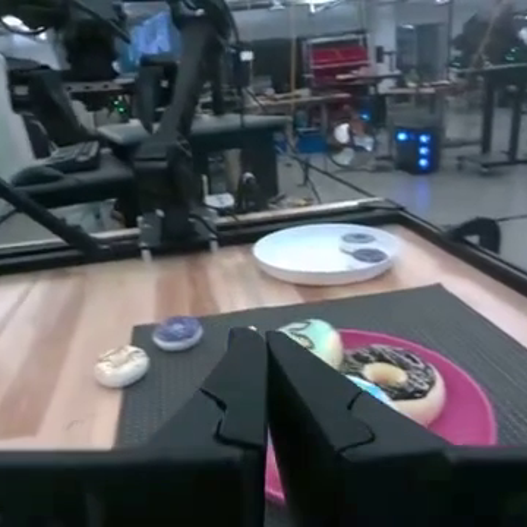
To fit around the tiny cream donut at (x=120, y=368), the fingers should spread 1.9 inches.
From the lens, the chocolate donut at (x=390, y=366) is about 14.1 inches away.
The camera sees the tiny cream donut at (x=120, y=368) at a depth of 16.7 inches.
